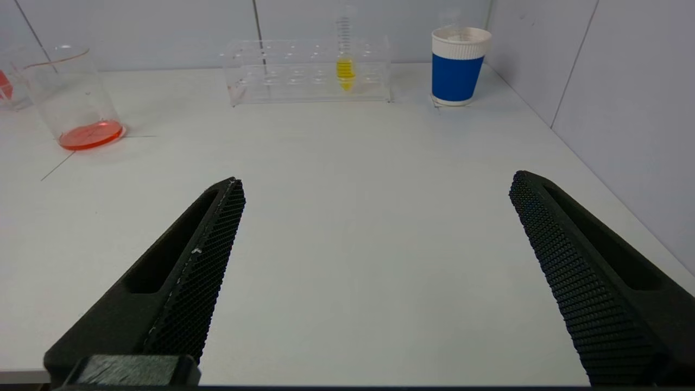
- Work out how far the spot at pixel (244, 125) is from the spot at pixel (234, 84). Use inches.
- Best guess: 3.6 inches.
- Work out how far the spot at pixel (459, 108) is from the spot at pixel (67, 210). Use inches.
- Best guess: 18.8 inches.
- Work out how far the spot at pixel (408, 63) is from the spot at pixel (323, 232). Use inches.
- Best guess: 18.2 inches.
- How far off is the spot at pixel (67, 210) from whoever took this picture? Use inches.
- 13.4 inches from the camera.
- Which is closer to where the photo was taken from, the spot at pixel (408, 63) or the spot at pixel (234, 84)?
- The spot at pixel (234, 84) is in front.
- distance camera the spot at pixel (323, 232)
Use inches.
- About 12.2 inches from the camera.
